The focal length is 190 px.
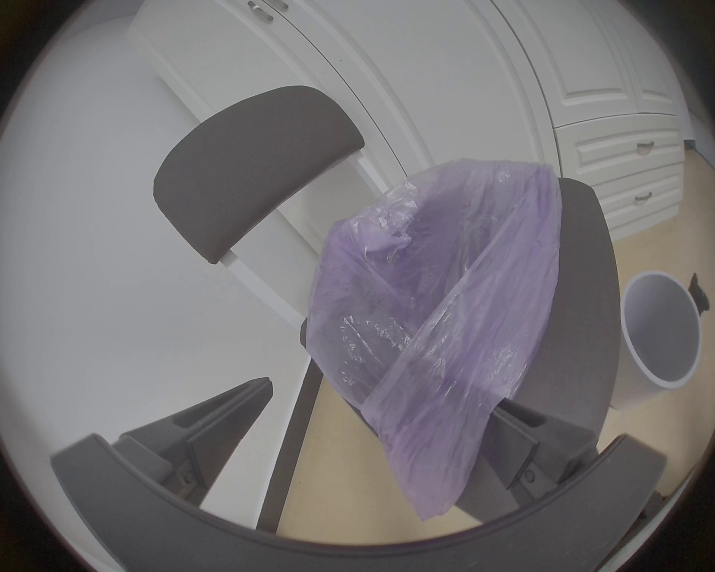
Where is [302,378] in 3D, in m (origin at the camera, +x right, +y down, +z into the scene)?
(-0.223, 0.377, 0.734)

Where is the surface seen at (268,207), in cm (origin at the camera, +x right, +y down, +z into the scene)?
(-14.4, -12.8, 28.3)

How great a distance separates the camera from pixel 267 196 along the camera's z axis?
0.271 meters

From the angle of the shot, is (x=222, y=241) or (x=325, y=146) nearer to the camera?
(x=222, y=241)

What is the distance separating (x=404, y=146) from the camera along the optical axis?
0.386 meters

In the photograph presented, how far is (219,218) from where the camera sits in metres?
0.233

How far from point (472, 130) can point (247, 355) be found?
902mm

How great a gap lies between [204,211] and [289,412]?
713 millimetres

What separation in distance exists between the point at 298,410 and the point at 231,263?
2.128 ft

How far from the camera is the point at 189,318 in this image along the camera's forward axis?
18.13 inches

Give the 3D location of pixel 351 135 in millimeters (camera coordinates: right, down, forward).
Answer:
(-12, -309, 333)

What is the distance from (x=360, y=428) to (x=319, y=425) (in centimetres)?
19.8

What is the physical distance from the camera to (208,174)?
21.6 centimetres

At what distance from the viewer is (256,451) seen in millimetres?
475

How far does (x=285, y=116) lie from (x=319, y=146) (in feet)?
0.282

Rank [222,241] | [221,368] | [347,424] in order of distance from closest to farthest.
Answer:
[222,241] → [221,368] → [347,424]

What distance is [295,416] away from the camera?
63.7cm

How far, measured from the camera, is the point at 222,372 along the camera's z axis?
0.494 meters

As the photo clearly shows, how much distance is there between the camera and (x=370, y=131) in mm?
376

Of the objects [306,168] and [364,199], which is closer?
[306,168]

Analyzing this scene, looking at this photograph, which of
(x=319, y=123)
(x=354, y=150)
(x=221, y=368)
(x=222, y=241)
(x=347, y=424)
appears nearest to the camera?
(x=222, y=241)

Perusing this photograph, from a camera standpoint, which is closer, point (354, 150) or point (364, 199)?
point (354, 150)

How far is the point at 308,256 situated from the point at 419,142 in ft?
2.285
